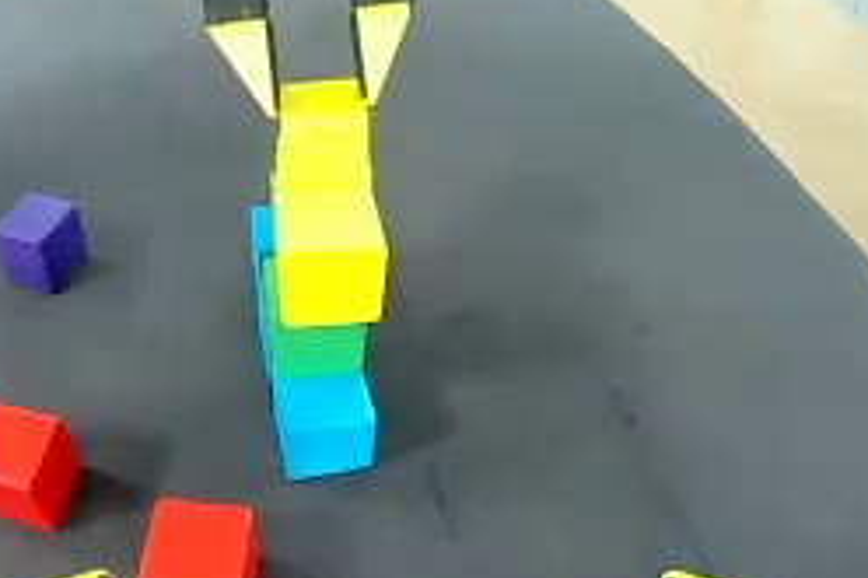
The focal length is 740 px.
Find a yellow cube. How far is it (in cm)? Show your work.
Position in the image: (334, 253)
Edges: (329, 195), (334, 324)
Apparent span = sqrt((334 - 329)^2 + (324 - 195)^2) = 129 px
True span ≈ 3.8 cm
Distance = focal length * true span / apparent span = 740 * 3.8 / 129 = 21.8 cm
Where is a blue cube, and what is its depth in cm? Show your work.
Position in the image: (327, 418)
Edges: (277, 429), (377, 417)
Apparent span = sqrt((377 - 277)^2 + (429 - 417)^2) = 101 px
True span ≈ 3.3 cm
Distance = focal length * true span / apparent span = 740 * 3.3 / 101 = 24.2 cm
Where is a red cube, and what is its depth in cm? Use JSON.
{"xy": [201, 551], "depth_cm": 19.8}
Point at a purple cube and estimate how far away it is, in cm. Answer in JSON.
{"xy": [36, 243], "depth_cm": 28.2}
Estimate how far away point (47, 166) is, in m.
0.369
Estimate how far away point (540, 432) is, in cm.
27.7
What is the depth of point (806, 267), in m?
0.371
